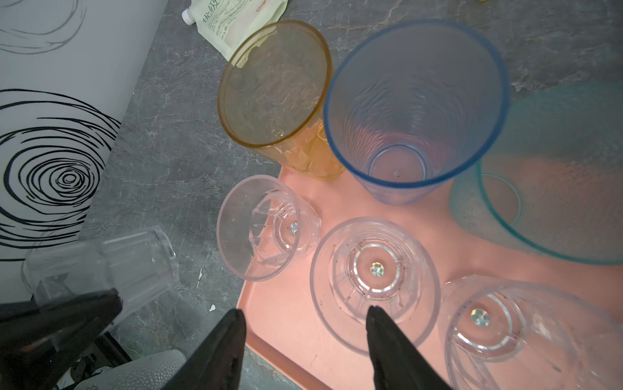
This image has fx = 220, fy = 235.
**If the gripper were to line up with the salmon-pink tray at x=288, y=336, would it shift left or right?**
left

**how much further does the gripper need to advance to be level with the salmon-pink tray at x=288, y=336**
about 93 mm

